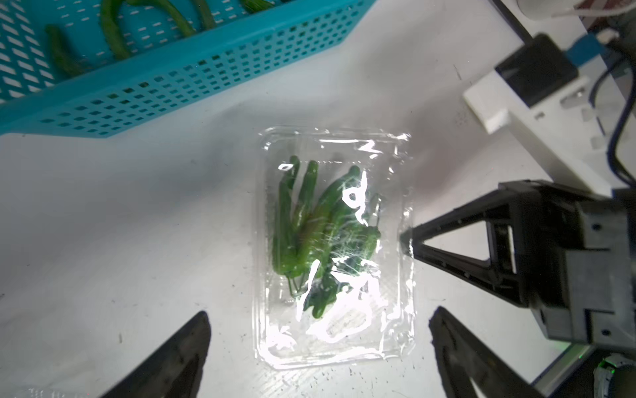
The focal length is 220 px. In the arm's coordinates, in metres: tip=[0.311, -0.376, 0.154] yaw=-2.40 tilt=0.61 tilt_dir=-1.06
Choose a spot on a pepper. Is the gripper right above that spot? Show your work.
Pepper: pixel (65, 62)
Going straight down, the gripper lands at: (298, 272)
Error right in the picture ≈ -0.210 m
Error up in the picture ≈ 0.176 m
Picture right, in the arm's axes = (cos(yaw), sin(yaw)) = (cos(-2.40), sin(-2.40)) = (-0.737, -0.675)
Picture up, in the arm's axes = (-sin(yaw), cos(yaw)) = (0.675, -0.737)
Move = error right · picture right + error up · picture up = -0.210 · (-0.737, -0.675) + 0.176 · (0.675, -0.737) = (0.274, 0.012) m
Target = tip + move = (0.311, -0.376) + (0.274, 0.012) = (0.585, -0.364) m
Distance to move = √(0.274² + 0.012²) = 0.274 m
Lined up (within 0.02 m)? 0.274 ≥ 0.02, so no
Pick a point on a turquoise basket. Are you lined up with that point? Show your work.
Turquoise basket: pixel (301, 35)
Going straight down, the gripper lands at: (298, 272)
Error right in the picture ≈ 0.000 m
Error up in the picture ≈ 0.189 m
Picture right, in the arm's axes = (cos(yaw), sin(yaw)) = (cos(-2.40), sin(-2.40)) = (-0.737, -0.675)
Picture up, in the arm's axes = (-sin(yaw), cos(yaw)) = (0.675, -0.737)
Move = error right · picture right + error up · picture up = 0.000 · (-0.737, -0.675) + 0.189 · (0.675, -0.737) = (0.128, -0.139) m
Target = tip + move = (0.311, -0.376) + (0.128, -0.139) = (0.439, -0.515) m
Distance to move = √(0.128² + (-0.139)²) = 0.189 m
Lined up (within 0.02 m)? 0.189 ≥ 0.02, so no
